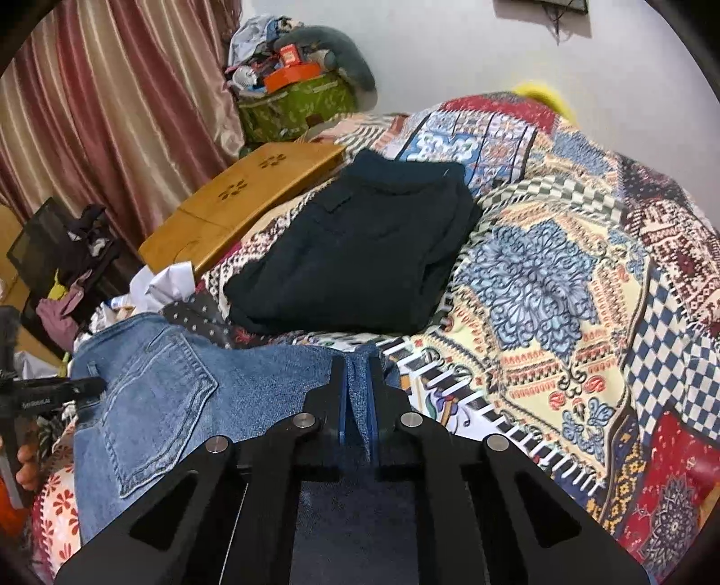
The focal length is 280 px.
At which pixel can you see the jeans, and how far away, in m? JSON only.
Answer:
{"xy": [180, 387], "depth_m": 0.149}

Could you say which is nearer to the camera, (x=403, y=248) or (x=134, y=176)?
(x=403, y=248)

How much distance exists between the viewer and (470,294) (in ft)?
0.572

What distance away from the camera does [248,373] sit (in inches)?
5.74

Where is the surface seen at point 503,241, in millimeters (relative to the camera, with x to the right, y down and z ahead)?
(129, -48, 207)

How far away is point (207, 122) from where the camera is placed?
48.80 inches

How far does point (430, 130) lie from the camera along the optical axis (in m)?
0.438

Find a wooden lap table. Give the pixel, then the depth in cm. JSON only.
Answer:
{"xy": [243, 203], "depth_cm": 53.4}

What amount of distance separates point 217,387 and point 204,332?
187mm

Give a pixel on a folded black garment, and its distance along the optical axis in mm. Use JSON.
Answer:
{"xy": [360, 257], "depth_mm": 231}

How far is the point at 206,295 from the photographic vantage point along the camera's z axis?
0.341 meters

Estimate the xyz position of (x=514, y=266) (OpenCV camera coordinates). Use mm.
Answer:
(124, -24, 187)

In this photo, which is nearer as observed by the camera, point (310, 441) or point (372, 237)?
point (310, 441)

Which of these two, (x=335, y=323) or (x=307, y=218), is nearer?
(x=335, y=323)

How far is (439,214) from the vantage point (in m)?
0.222

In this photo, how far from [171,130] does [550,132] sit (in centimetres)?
163.8

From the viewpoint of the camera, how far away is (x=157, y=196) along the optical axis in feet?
3.760

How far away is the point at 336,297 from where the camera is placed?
204 mm

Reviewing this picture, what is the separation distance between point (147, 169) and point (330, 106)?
1.024 m

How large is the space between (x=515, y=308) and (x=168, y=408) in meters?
0.241

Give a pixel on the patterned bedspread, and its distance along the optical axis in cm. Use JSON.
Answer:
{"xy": [563, 293], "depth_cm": 16.2}
